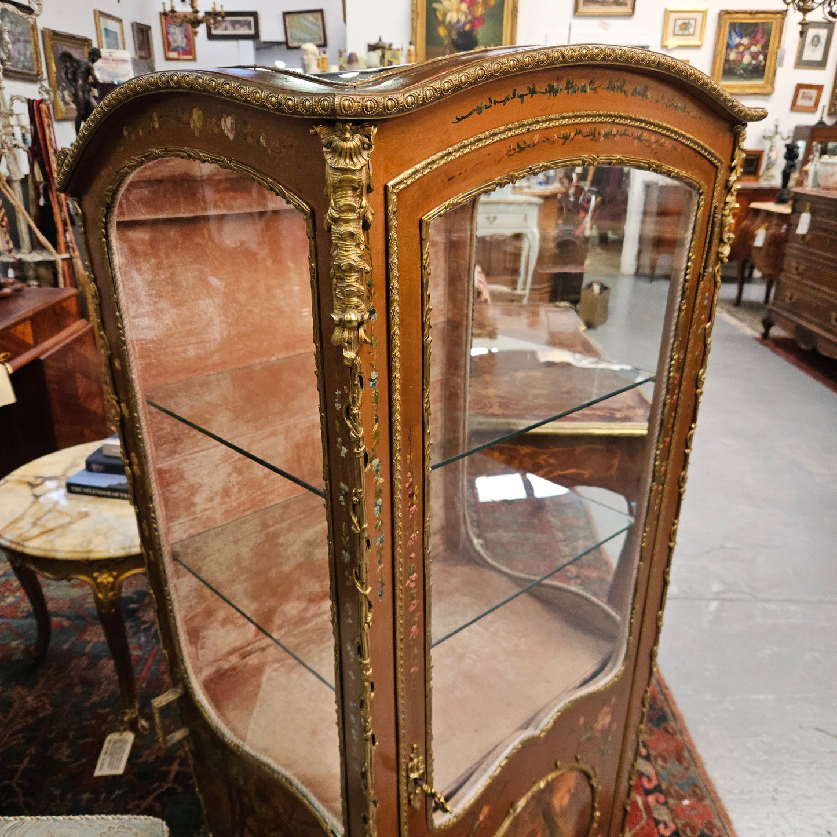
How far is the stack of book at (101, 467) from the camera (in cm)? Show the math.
Opposite edges: (115, 435), (115, 498)
Physical size ≈ 18.5 cm
Size in pixels = 498 - 435 = 63 px
Focal length ≈ 690 px
Depth = focal length * physical size / size in pixels = 690 * 18.5 / 63 = 202.6 cm
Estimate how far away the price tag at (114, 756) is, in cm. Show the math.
Opposite edges: (122, 731), (107, 775)
Physical size ≈ 13.2 cm
Size in pixels = sqrt((122 - 107)^2 + (775 - 731)^2) = 46 px
Depth = focal length * physical size / size in pixels = 690 * 13.2 / 46 = 198.0 cm
